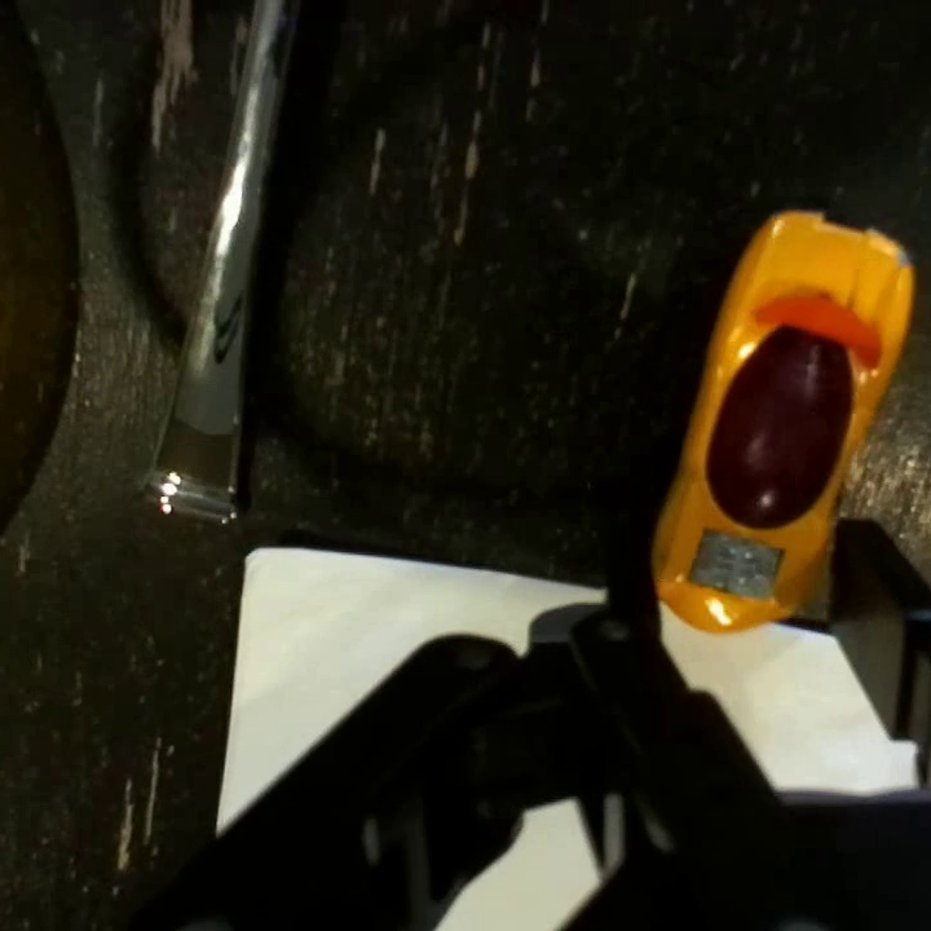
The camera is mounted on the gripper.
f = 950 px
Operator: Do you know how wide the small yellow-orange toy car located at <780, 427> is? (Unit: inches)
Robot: 1.0
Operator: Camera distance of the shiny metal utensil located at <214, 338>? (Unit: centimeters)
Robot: 16.3
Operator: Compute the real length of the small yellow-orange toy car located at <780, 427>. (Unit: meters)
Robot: 0.066
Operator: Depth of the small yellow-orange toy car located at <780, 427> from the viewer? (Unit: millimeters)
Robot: 143
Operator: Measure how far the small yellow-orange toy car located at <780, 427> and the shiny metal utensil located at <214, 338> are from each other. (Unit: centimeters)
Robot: 9.6
